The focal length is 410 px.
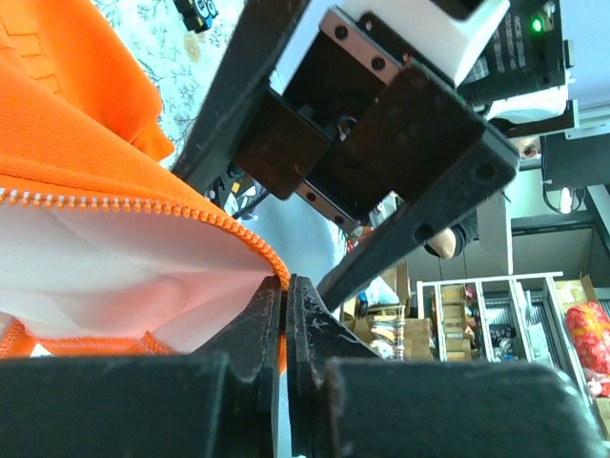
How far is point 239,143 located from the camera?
20.4 cm

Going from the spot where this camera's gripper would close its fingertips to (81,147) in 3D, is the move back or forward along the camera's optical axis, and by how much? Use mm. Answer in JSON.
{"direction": "back", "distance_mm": 40}

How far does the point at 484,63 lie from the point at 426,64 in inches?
3.08

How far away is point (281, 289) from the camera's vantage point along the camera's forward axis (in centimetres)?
12.4

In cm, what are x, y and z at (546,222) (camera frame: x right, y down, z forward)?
(257.6, -6.6, 440.2)

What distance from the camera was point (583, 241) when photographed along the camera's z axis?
4.31 meters

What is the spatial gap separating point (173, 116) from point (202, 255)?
349mm

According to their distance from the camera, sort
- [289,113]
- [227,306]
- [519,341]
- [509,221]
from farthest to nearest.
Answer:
[519,341] → [509,221] → [289,113] → [227,306]

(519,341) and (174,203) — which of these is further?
(519,341)

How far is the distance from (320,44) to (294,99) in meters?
0.03

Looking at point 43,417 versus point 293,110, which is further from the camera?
point 293,110

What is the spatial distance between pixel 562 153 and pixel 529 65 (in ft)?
2.67

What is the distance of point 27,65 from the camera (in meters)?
0.27

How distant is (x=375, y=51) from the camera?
0.16m

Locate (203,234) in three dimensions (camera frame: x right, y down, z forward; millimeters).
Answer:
(-33, 2, 131)

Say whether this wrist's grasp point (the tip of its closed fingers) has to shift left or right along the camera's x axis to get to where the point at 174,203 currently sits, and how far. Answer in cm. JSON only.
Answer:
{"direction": "left", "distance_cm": 3.2}

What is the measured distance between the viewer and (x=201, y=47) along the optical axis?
52.1 cm

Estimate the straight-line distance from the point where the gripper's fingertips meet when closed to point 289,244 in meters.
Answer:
0.56

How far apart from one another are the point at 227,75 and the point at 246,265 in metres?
0.08

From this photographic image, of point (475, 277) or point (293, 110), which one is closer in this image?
point (293, 110)

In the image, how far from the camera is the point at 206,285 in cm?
15.4

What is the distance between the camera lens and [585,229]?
4.33 meters

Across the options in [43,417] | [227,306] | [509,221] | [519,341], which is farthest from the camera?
[519,341]

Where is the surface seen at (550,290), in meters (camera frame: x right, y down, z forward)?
(2.372, 0.595, 3.982)

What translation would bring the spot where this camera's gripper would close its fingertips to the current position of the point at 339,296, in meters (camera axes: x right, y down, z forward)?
(0.020, 0.007, 0.021)

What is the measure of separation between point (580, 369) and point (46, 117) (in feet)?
14.33

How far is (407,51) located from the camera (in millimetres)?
161
